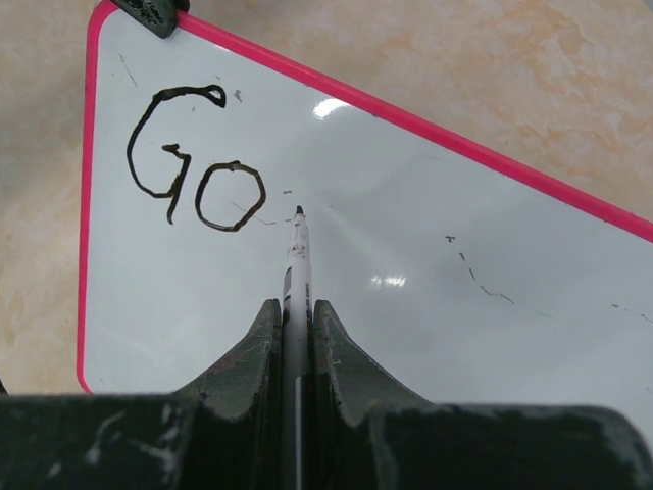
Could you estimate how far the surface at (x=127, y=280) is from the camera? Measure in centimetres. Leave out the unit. 26.5
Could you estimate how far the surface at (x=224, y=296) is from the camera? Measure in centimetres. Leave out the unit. 24.8
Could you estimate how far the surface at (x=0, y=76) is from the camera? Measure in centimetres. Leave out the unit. 44.0
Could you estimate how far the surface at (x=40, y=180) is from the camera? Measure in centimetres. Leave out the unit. 41.9
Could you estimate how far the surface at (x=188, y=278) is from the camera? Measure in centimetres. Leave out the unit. 25.0
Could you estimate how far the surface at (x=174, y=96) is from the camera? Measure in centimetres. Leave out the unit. 19.7
